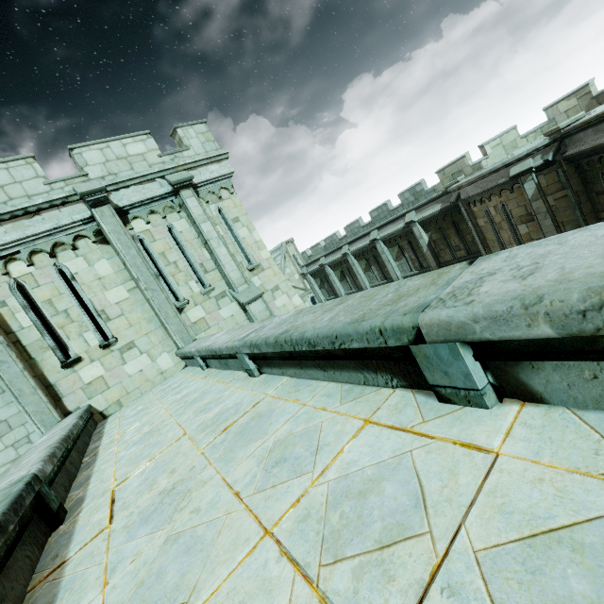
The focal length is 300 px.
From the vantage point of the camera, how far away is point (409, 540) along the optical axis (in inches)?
46.3

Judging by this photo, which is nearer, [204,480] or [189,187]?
[204,480]

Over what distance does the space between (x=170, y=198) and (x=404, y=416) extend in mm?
10436

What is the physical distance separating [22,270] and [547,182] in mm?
18935

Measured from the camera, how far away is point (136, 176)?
9.30 meters

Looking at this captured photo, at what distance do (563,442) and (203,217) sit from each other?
10.6 metres

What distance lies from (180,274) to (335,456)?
9240mm

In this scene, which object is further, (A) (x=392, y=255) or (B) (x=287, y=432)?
(A) (x=392, y=255)

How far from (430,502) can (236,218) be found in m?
11.1

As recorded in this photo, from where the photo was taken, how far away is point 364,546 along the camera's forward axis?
1243 millimetres

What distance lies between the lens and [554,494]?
1.04 metres

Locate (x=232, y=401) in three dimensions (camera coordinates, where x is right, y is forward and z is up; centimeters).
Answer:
(-87, 380, -125)

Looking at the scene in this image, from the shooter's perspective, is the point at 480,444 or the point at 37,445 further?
the point at 37,445

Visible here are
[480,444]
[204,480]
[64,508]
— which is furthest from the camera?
[64,508]

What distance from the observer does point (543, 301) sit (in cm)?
112

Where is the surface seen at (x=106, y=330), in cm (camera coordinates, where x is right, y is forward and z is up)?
(-557, 859, -82)

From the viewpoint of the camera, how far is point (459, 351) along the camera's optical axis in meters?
1.49

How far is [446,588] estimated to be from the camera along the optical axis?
0.95 metres

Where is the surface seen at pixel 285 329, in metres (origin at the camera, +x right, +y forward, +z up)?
(-0.17, 3.20, -0.29)

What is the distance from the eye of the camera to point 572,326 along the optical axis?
1.07 m

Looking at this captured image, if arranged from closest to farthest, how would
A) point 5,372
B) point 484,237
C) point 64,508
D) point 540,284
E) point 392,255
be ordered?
point 540,284 → point 64,508 → point 5,372 → point 484,237 → point 392,255

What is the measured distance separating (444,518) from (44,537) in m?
3.69

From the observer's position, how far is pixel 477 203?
16.0 m
